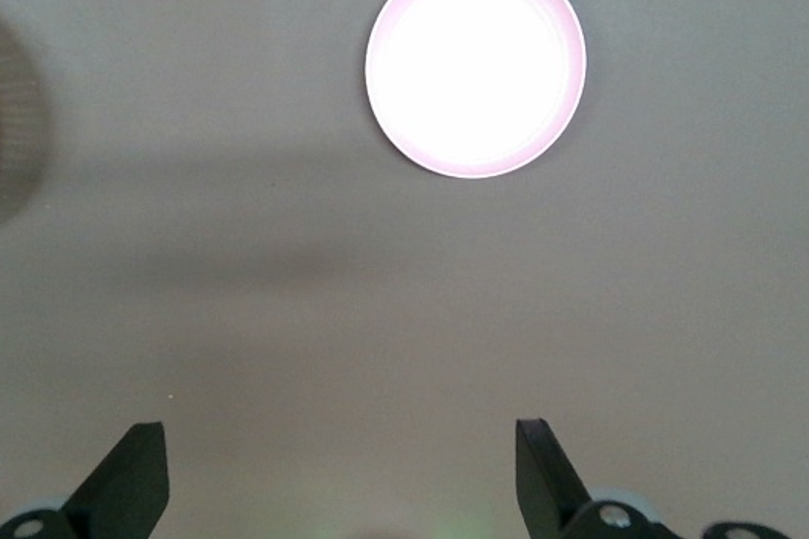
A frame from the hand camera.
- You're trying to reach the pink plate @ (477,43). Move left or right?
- Right
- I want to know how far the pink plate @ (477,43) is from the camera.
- Around 542 millimetres
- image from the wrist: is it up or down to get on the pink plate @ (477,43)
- Up
